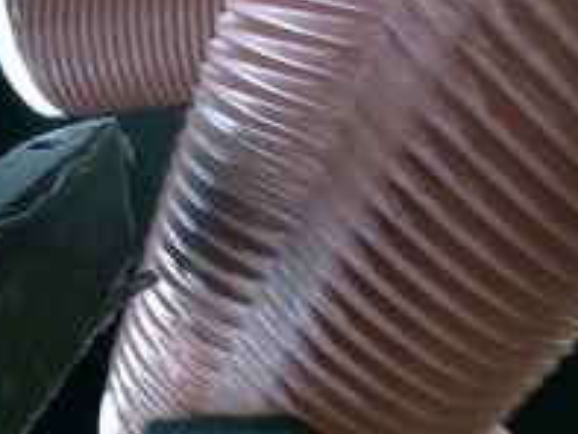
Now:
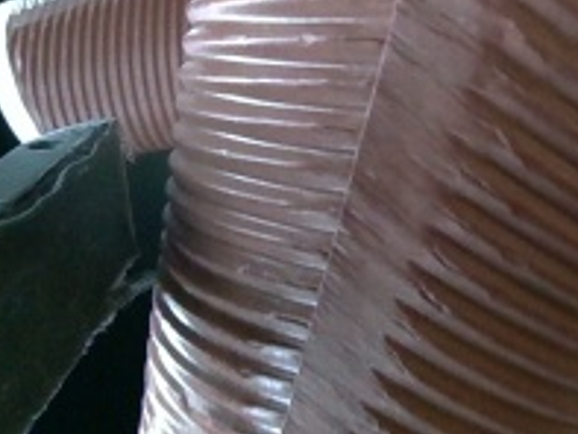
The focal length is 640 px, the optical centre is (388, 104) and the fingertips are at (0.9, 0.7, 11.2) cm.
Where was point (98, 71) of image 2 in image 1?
[94, 24]
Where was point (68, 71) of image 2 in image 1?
[65, 22]
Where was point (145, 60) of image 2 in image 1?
[140, 15]
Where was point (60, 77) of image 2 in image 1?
[56, 28]
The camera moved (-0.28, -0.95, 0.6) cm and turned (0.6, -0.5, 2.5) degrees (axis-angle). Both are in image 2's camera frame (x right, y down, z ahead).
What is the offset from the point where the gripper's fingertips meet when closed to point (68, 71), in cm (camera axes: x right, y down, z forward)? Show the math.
In image 1: (65, 22)
Lens distortion: small
With the camera's turn undone = (65, 22) rotated by (-0.6, 0.5, -2.5) degrees = (69, 43)
Disparity in y = 43 − 71 = -28 px
Pixels from centre = 43 − 104 = -61 px
Depth = (focal length × move down − pixels from centre × move ahead) / disparity = (640 × (-0.95) − (-61) × 0.6) / (-28) = (-608 − (-36.6)) / (-28) = -571.4 / (-28) = 20.4 cm
Right of the camera = (x − centre x) × depth / focal length = (68 − 388) × 20.4 / 640 = -10.2 cm
Down from the camera = (y − centre y) × depth / focal length = (71 − 104) × 20.4 / 640 = -1.1 cm
Offset = (right, down, depth) − fingertips = (-10.2, -1.1, 20.4) − (0.9, 0.7, 11.2) = (-11.1, -1.8, 9.2) cm
Would the fingertips close on that exact spot? no
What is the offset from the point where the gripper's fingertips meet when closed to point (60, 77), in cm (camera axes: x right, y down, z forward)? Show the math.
In image 1: (56, 28)
Lens distortion: small
With the camera's turn undone = (56, 28) rotated by (-0.6, 0.5, -2.5) degrees = (61, 49)
Disparity in y = 49 − 77 = -28 px
Pixels from centre = 49 − 104 = -55 px
Depth = (focal length × move down − pixels from centre × move ahead) / disparity = (640 × (-0.95) − (-55) × 0.6) / (-28) = (-608 − (-33)) / (-28) = -575 / (-28) = 20.5 cm
Right of the camera = (x − centre x) × depth / focal length = (60 − 388) × 20.5 / 640 = -10.5 cm
Down from the camera = (y − centre y) × depth / focal length = (77 − 104) × 20.5 / 640 = -0.9 cm
Offset = (right, down, depth) − fingertips = (-10.5, -0.9, 20.5) − (0.9, 0.7, 11.2) = (-11.4, -1.6, 9.3) cm
Would the fingertips close on that exact spot? no
